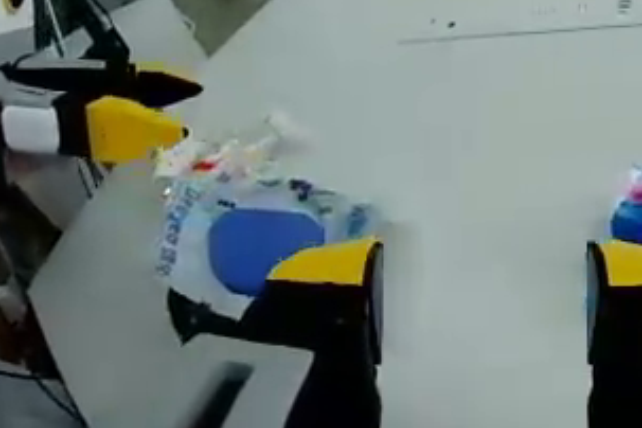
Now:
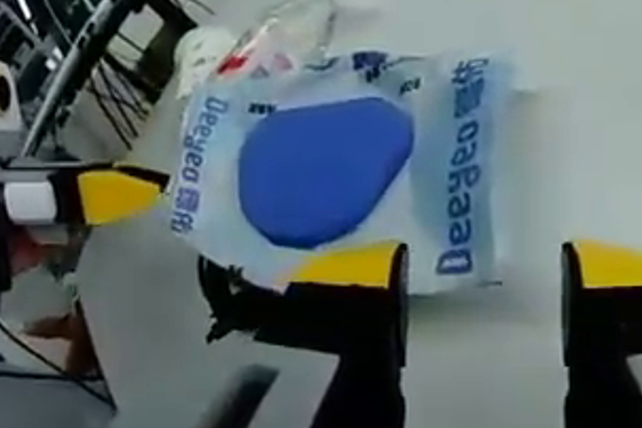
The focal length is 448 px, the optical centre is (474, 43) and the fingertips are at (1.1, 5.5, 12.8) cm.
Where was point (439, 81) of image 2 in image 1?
[343, 212]
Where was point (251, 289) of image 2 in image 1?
[213, 318]
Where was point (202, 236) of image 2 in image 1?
[178, 280]
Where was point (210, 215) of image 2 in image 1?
[185, 267]
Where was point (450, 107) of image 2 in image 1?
[346, 230]
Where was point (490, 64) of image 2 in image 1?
[370, 209]
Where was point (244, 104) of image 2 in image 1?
[213, 198]
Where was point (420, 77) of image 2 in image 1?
[332, 206]
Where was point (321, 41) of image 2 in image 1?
[266, 159]
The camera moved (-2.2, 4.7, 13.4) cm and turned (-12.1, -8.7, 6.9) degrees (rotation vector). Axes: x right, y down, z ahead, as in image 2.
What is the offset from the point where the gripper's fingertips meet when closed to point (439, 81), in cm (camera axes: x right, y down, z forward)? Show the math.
Match in image 1: (343, 212)
Lens distortion: too large to triangulate
Depth by eye ~ 19.5 cm
Right of the camera = (x - centre x) * depth / focal length = (439 - 474) * 19.5 / 448 = -1.5 cm
Down from the camera = (y - centre y) * depth / focal length = (81 - 43) * 19.5 / 448 = 1.7 cm
Offset = (right, down, depth) - fingertips = (-1.5, 1.7, 19.5) - (1.1, 5.5, 12.8) = (-2.6, -3.8, 6.7) cm
Between the fingers? no
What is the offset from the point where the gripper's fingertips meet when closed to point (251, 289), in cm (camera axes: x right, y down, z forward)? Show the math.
Match in image 1: (213, 318)
Lens distortion: too large to triangulate
Depth by eye ~ 19.3 cm
Right of the camera ~ -12.1 cm
Down from the camera ~ 13.3 cm
Offset = (right, down, depth) - fingertips = (-12.1, 13.3, 19.3) - (1.1, 5.5, 12.8) = (-13.2, 7.8, 6.5) cm
Between the fingers? no
